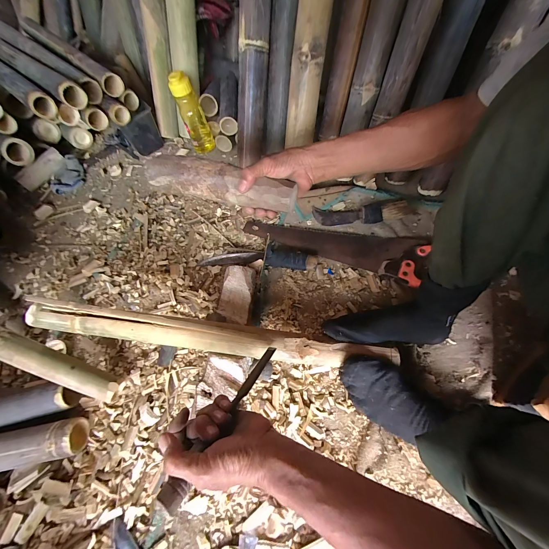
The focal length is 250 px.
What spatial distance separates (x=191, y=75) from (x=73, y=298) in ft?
2.289

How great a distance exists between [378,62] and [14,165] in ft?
3.324

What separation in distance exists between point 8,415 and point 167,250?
41.8 centimetres

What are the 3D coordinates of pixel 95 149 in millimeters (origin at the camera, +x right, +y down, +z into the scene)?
(-619, -431, 865)

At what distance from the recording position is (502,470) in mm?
166

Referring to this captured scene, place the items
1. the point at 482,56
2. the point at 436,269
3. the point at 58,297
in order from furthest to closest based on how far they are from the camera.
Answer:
the point at 58,297
the point at 482,56
the point at 436,269

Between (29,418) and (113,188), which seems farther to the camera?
(113,188)

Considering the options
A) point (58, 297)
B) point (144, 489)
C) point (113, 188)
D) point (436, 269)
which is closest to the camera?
point (436, 269)

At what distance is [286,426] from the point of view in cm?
45.0

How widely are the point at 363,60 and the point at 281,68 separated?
0.183 metres

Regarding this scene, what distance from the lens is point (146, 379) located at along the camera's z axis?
1.680 feet

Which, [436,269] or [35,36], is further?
[35,36]

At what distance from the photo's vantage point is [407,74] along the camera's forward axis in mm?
533

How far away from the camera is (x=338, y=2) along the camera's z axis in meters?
0.496

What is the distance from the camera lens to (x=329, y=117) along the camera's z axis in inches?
26.47

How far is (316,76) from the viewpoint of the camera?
54.1cm

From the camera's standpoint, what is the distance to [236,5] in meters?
0.841

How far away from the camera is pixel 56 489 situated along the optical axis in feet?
1.411

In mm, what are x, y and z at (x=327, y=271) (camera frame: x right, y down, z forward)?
(128, -6, 602)

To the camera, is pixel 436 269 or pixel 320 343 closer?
pixel 436 269

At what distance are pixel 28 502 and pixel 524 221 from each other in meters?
0.806

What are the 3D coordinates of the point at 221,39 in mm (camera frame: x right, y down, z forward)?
(-197, -862, 921)

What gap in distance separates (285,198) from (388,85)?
413 millimetres
